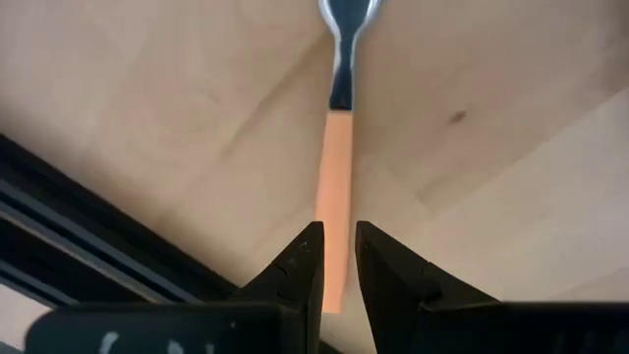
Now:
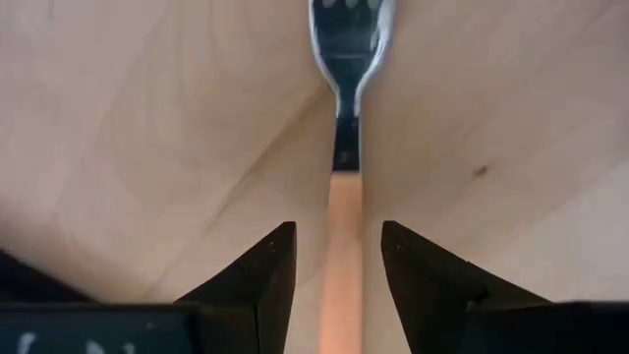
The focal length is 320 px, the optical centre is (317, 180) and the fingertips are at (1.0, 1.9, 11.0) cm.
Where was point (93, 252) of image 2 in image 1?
[125, 173]
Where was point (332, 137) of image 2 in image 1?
[332, 77]
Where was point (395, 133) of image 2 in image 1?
[387, 76]
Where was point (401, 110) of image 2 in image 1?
[393, 56]
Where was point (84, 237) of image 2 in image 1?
[118, 160]
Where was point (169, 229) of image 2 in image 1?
[189, 155]
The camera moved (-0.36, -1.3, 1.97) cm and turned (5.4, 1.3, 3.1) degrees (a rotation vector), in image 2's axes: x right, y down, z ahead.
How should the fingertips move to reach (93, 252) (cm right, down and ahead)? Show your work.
Match in image 1: (125, 173)
Lens distortion: small
With the camera's turn undone = (125, 173) rotated by (-5.4, -1.3, -3.1) degrees = (115, 214)
Parallax in y = 214 − 252 = -38 px
Pixels from centre = 214 − 180 = 34 px
Depth = (focal length × move down − pixels from centre × move ahead) ÷ parallax = (320 × (-1.3) − 34 × 1.97) ÷ (-38) = (-416 − 66.98) ÷ (-38) = -482.98 ÷ (-38) = 12.7 cm
Right of the camera = (x − centre x) × depth ÷ focal length = (93 − 317) × 12.7 ÷ 320 = -8.9 cm
Down from the camera = (y − centre y) × depth ÷ focal length = (252 − 180) × 12.7 ÷ 320 = 2.9 cm
From the fingertips = (right, down, depth) − fingertips = (-8.9, 2.9, 12.7) − (1.0, 1.9, 11.0) = (-9.9, 1.0, 1.7) cm
Is that point where the fingertips would close? no
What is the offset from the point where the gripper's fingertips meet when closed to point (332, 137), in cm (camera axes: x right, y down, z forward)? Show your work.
Match in image 1: (332, 77)
Lens distortion: small
With the camera's turn undone = (332, 77) rotated by (-5.4, -1.3, -3.1) degrees = (320, 109)
Parallax in y = 109 − 137 = -28 px
Pixels from centre = 109 − 180 = -71 px
Depth = (focal length × move down − pixels from centre × move ahead) ÷ parallax = (320 × (-1.3) − (-71) × 1.97) ÷ (-28) = (-416 − (-139.87)) ÷ (-28) = -276.13 ÷ (-28) = 9.9 cm
Right of the camera = (x − centre x) × depth ÷ focal length = (332 − 317) × 9.9 ÷ 320 = 0.5 cm
Down from the camera = (y − centre y) × depth ÷ focal length = (137 − 180) × 9.9 ÷ 320 = -1.3 cm
From the fingertips = (right, down, depth) − fingertips = (0.5, -1.3, 9.9) − (1.0, 1.9, 11.0) = (-0.5, -3.2, -1.1) cm
Is that point where the fingertips would close? no
